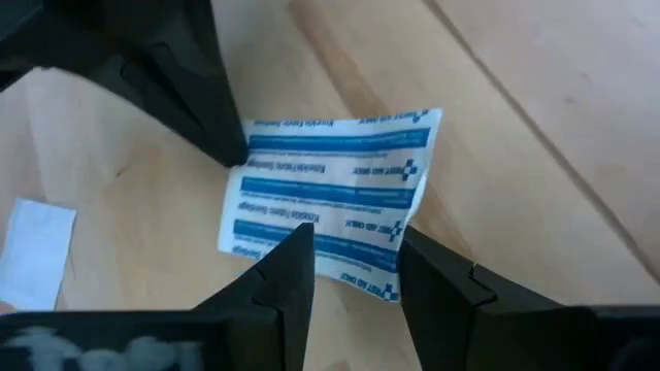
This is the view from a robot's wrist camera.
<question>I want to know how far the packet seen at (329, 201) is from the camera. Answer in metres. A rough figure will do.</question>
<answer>0.12 m or so.</answer>
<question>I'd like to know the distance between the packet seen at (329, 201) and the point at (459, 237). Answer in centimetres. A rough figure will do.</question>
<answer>Somewhere around 4 cm.</answer>
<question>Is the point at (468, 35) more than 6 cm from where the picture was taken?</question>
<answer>yep</answer>
